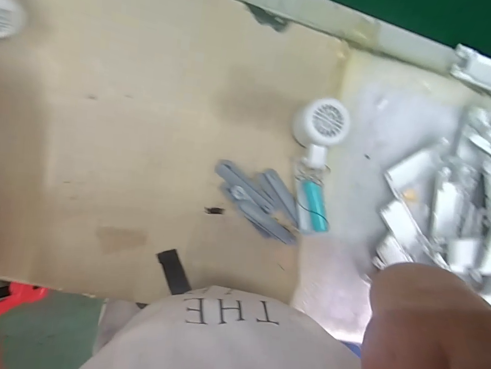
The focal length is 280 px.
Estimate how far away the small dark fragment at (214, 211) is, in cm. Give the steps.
Opposite edges: (204, 210), (224, 211)
Actual size ≈ 2.6 cm
Apparent size = √((224 − 204)² + (211 − 210)²) = 20 px
Distance from the camera = focal length × actual size ÷ apparent size = 280 × 2.6 ÷ 20 = 36.4 cm
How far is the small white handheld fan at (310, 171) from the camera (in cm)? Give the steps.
Opposite edges: (322, 98), (321, 232)
Actual size ≈ 16.9 cm
Apparent size = √((322 − 321)² + (232 − 98)²) = 134 px
Distance from the camera = focal length × actual size ÷ apparent size = 280 × 16.9 ÷ 134 = 35.3 cm
